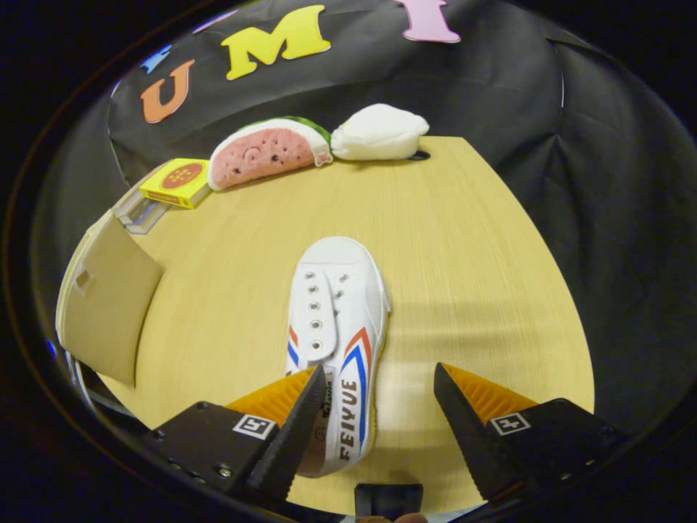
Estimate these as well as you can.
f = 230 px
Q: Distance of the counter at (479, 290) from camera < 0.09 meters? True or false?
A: False
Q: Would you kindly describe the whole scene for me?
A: A wide-angle view shows a light wood-look table with several items on it, including a white lace-less sneaker between two gripper fingers, a plush watermelon slice, a white lumpy object and a small yellow box. A beige object stands at the left side of the table. Behind it all hangs a black backdrop decorated with colourful letters.
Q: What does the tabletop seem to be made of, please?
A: It seems to be made of light-coloured wood or a wood-look laminate.
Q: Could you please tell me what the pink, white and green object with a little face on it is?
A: A plush watermelon slice
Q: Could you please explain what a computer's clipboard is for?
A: It temporarily holds text, images or files that you copy or cut so you can paste them elsewhere.
